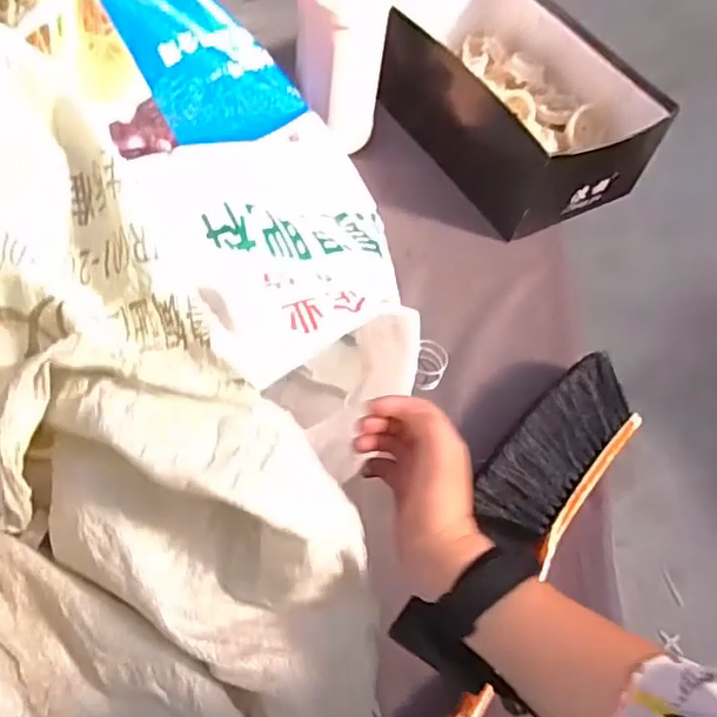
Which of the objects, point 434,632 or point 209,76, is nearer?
point 434,632

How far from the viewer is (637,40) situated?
188.1cm

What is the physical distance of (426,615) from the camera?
423 mm

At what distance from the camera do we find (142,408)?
0.37 meters

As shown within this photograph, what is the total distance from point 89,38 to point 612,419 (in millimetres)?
592

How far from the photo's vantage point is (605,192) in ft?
2.48

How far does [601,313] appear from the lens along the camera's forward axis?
1477 millimetres

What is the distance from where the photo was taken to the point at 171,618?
399 mm

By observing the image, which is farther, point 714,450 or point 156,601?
point 714,450

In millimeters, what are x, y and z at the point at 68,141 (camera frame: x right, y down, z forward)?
(-211, -154, 491)

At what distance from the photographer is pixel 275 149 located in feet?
2.16

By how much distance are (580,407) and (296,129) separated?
0.38 meters

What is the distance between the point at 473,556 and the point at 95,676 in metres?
0.28

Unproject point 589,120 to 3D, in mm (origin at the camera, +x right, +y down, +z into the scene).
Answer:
(251, -255, 799)

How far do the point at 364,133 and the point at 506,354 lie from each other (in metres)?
0.32

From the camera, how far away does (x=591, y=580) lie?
54.3cm

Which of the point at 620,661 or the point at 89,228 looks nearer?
the point at 620,661

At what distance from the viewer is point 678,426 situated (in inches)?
55.14

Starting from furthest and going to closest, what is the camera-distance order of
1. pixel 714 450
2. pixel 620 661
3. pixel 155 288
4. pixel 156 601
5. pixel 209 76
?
pixel 714 450
pixel 209 76
pixel 155 288
pixel 156 601
pixel 620 661

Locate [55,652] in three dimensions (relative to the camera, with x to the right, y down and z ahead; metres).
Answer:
(-0.220, 0.214, 0.438)

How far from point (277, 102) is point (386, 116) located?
18.1cm

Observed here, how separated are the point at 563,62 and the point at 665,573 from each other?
33.72 inches

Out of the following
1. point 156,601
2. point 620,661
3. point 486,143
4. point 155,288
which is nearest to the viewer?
point 620,661
